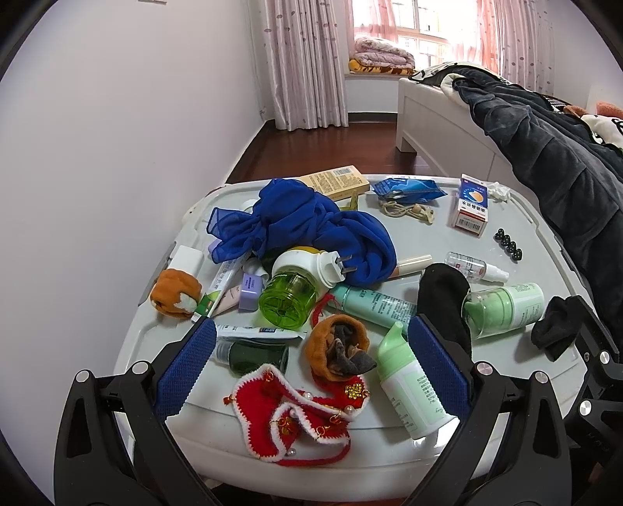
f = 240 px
Give me the range from the camera to the grey plastic worktop located at [218, 436]. Answer in centimeters. Format: JSON
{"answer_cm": 14.9}
Estimate the real-world distance between the grey plastic worktop located at [218, 436] and the orange sock located at [339, 350]. Answer in centimeters. Format: JSON
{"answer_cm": 13.4}
distance from camera to the pale green bottle located at [409, 393] (centimeters)? Format: JSON
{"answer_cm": 13.4}
